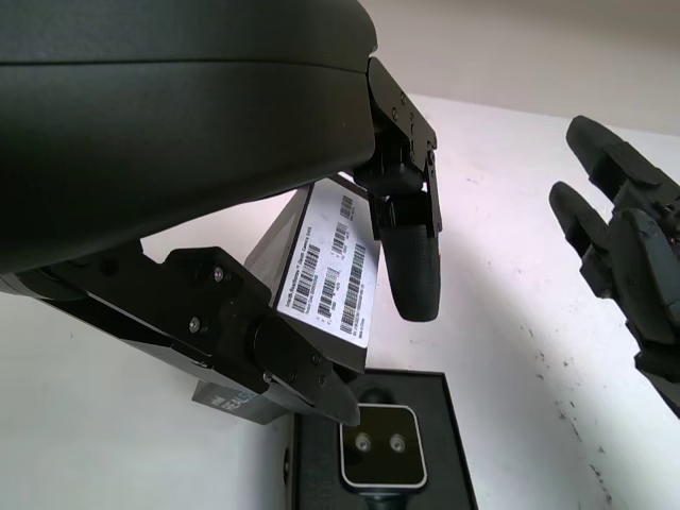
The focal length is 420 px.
the spot at (x=91, y=391) depth value (m): 0.236
the spot at (x=431, y=112) depth value (m): 0.534
the spot at (x=78, y=353) depth value (m): 0.248
